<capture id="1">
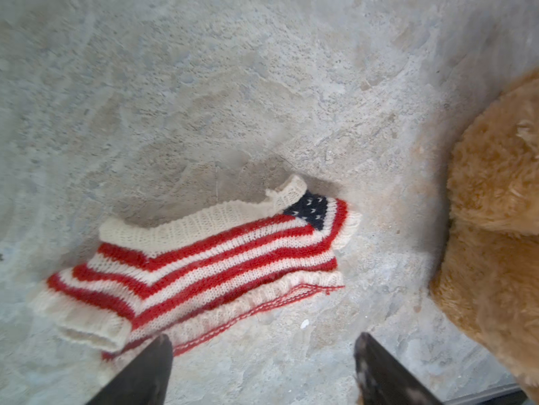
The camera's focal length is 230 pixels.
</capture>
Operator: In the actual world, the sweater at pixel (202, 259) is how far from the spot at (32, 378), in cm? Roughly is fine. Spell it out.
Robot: Thirteen centimetres
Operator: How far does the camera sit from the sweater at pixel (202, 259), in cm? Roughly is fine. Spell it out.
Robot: Fifteen centimetres
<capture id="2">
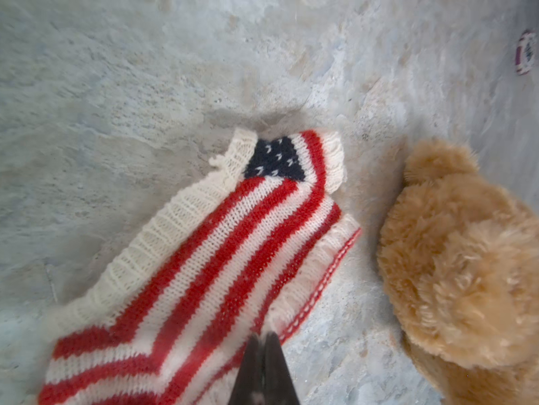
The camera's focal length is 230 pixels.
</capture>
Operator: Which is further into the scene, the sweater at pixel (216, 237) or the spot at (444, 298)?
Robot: The spot at (444, 298)
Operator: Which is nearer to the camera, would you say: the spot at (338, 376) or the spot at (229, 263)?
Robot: The spot at (229, 263)
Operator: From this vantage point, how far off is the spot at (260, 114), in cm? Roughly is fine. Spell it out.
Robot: Fourteen centimetres
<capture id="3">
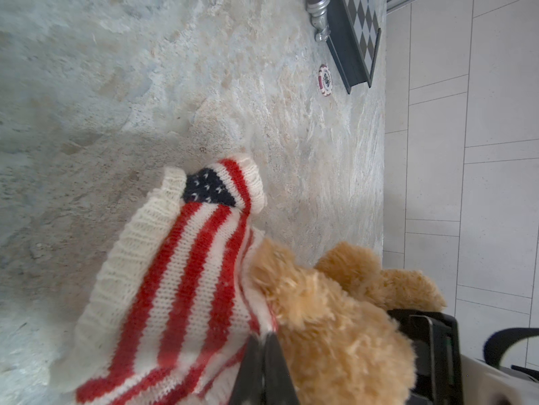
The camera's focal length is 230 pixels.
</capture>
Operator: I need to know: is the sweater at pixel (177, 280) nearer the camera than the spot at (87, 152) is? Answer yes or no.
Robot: Yes
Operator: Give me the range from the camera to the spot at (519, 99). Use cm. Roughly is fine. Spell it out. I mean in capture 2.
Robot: Twenty-eight centimetres
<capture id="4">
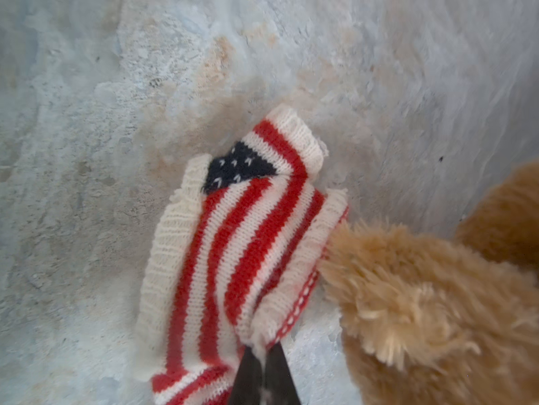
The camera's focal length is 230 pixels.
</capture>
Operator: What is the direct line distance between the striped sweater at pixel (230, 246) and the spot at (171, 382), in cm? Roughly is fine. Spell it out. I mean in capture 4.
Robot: Seven centimetres
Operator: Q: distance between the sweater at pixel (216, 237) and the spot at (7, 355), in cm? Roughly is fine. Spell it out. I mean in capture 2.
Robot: Eleven centimetres
